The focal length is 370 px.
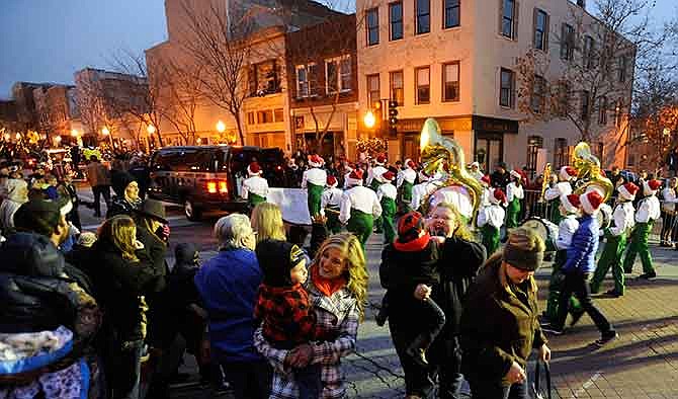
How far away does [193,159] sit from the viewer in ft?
34.6

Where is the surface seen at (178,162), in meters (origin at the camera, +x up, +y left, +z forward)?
(1.09, 4.73, 11.04)

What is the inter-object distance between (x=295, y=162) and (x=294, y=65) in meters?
8.49

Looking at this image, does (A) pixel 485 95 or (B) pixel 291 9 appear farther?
(B) pixel 291 9

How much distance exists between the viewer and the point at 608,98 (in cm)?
2395

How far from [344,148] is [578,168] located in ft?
49.4

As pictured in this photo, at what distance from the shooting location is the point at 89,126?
3612 cm

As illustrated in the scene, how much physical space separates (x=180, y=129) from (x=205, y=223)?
2283cm

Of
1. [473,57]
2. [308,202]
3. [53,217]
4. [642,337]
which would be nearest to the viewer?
[53,217]

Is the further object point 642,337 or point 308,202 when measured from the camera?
point 308,202

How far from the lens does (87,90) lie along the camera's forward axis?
111 ft

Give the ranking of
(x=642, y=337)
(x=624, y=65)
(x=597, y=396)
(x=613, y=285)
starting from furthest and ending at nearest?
(x=624, y=65) → (x=613, y=285) → (x=642, y=337) → (x=597, y=396)

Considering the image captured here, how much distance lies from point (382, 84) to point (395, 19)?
3088mm

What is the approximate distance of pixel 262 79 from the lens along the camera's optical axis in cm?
2433

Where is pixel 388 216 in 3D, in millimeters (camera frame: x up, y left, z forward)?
(-368, -1081, 8242)

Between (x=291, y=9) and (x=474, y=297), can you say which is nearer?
(x=474, y=297)

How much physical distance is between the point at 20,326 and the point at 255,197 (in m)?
7.38

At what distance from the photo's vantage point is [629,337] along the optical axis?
4250mm

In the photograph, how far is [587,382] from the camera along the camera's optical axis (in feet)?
11.4

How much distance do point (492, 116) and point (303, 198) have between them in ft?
37.2

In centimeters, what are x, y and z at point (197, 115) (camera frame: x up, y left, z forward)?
(645, 1091, 2892)

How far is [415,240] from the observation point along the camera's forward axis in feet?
8.36

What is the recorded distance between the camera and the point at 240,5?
80.4ft
